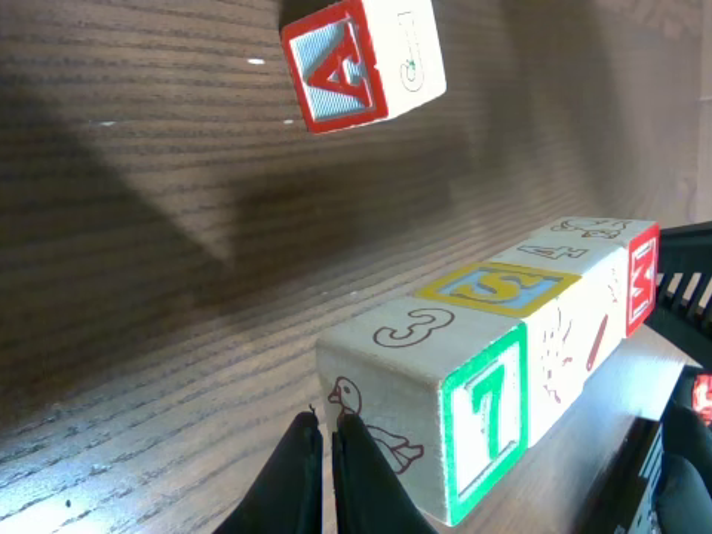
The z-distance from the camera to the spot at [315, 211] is 15 centimeters.
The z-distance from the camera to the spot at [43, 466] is 9 centimeters.
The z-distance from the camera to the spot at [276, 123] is 13 centimeters.
